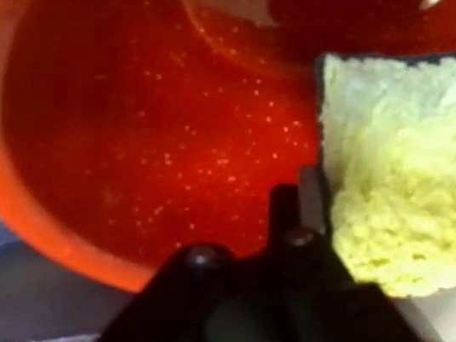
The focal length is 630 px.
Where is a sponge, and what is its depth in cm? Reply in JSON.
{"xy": [426, 126], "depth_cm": 15.4}
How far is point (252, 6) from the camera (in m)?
0.174
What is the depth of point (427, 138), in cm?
15.5
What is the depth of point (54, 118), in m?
0.141
